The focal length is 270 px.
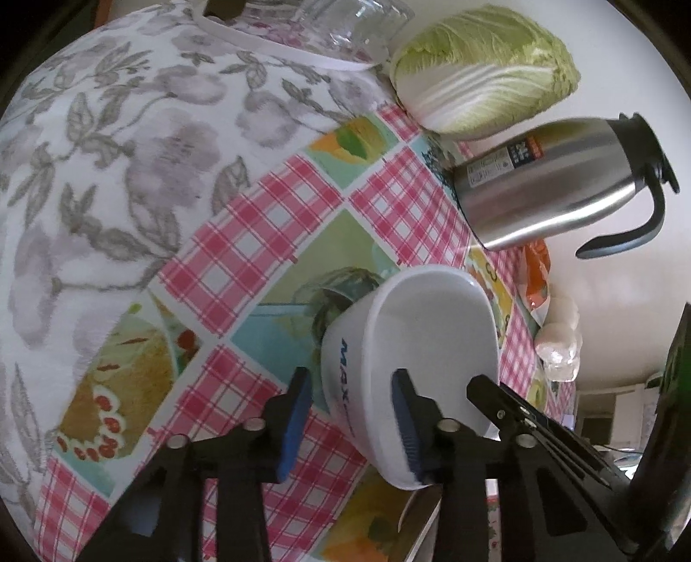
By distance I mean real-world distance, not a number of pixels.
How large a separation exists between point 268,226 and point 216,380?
8.7 centimetres

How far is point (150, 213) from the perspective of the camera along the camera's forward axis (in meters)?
0.103

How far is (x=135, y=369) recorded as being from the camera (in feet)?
0.304

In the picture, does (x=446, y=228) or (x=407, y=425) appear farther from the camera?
(x=446, y=228)

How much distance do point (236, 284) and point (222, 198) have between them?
50 millimetres

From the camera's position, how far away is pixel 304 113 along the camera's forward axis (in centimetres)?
16.5

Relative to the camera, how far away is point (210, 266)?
0.121 m

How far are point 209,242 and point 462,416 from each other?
0.179 metres

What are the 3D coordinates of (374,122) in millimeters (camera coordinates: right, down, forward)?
(23, -172, 208)

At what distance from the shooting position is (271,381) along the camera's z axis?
0.430 ft

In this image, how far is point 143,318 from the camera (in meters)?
0.099

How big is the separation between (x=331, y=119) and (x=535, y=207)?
21.6 cm

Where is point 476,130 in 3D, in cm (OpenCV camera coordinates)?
(13.6, -18.7, 21.7)

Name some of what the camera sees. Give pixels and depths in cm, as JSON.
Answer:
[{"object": "plain white bowl", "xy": [432, 329], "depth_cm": 16.7}]

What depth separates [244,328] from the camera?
127 millimetres

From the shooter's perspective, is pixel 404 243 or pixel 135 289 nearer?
pixel 135 289

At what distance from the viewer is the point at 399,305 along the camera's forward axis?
0.538ft

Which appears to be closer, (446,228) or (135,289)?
(135,289)
